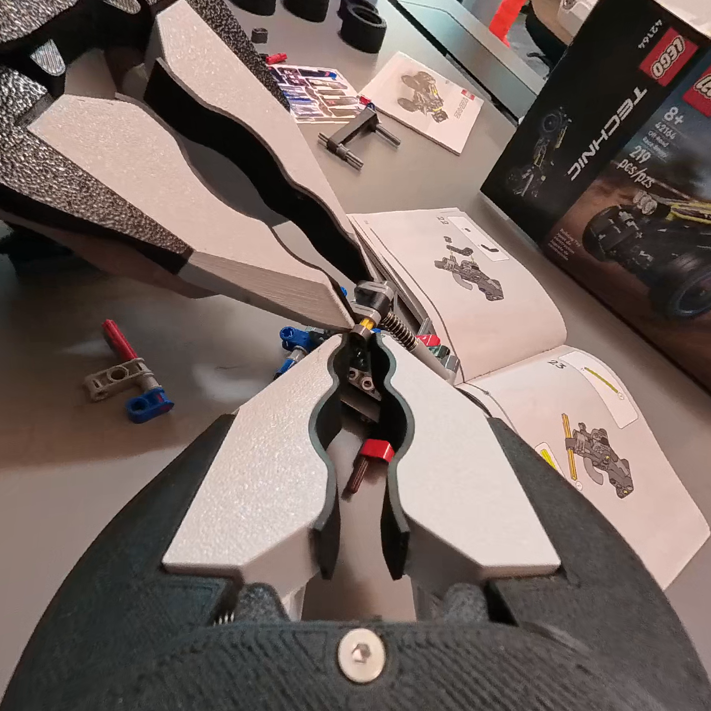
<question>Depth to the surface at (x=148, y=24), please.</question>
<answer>11.9 centimetres</answer>
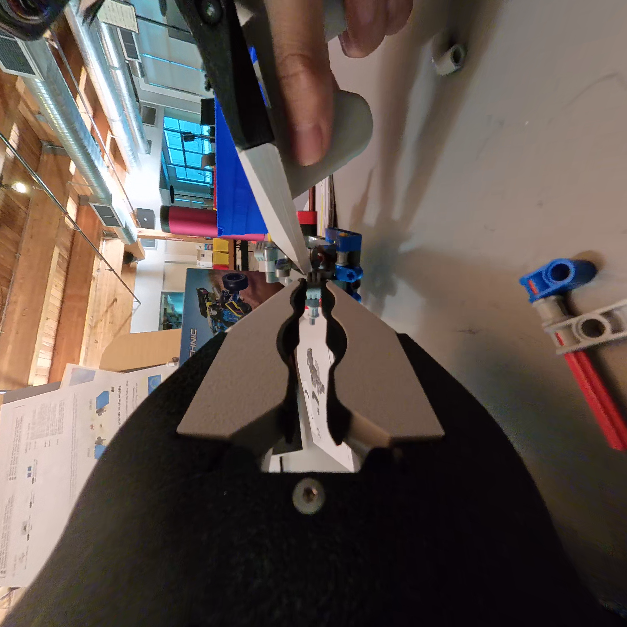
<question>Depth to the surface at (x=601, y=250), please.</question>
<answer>7.2 centimetres</answer>
